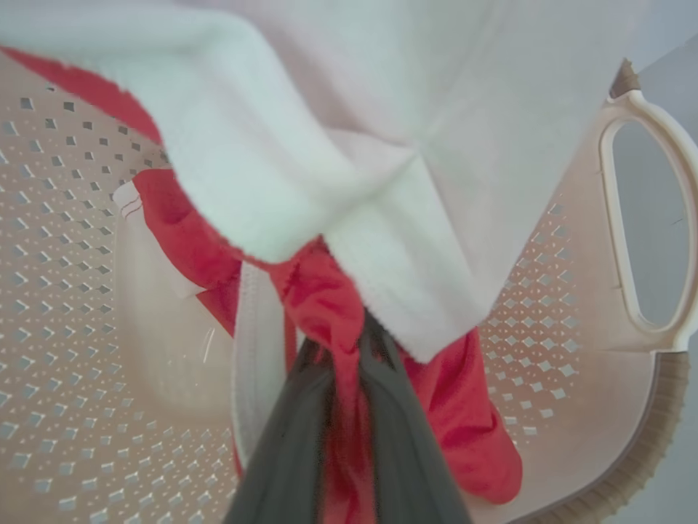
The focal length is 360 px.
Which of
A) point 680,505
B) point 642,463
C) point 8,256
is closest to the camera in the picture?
point 642,463

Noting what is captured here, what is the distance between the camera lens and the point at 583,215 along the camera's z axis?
0.148m

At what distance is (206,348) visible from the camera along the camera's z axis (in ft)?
0.777

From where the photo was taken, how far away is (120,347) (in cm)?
22.2

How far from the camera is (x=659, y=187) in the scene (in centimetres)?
33.1

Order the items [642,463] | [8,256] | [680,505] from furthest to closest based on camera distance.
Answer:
[680,505] > [8,256] > [642,463]

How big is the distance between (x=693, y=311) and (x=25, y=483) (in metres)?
0.271

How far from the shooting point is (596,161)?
0.141m

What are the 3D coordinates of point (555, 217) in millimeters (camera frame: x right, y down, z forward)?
(97, -21, 162)

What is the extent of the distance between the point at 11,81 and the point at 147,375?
6.76 inches

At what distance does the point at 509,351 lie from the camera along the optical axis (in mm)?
182

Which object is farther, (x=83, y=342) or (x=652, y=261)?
(x=652, y=261)

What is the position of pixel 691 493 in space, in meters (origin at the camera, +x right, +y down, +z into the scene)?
(0.320, 0.217, 0.304)

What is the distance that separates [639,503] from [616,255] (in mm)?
303

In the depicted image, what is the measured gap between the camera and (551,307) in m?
0.165

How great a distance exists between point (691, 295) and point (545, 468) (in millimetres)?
85

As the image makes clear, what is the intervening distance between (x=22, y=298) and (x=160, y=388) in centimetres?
9.1

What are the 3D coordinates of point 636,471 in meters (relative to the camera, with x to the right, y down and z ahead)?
(0.100, 0.073, 0.116)

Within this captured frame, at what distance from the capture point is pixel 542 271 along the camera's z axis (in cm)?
16.7

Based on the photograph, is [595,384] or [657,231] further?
[657,231]

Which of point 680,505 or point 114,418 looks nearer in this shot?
point 114,418

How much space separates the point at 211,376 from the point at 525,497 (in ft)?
0.619

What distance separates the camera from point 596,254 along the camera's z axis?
14.4 cm
